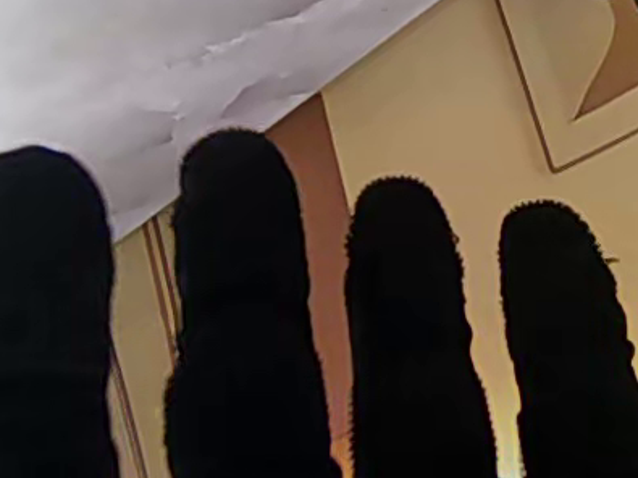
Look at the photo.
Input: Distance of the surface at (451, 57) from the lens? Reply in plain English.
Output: The surface at (451, 57) has a depth from the camera of 42.4 centimeters.
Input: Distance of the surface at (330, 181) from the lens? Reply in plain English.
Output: The surface at (330, 181) has a depth from the camera of 48.2 centimeters.
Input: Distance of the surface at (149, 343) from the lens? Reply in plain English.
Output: The surface at (149, 343) has a depth from the camera of 61.1 centimeters.
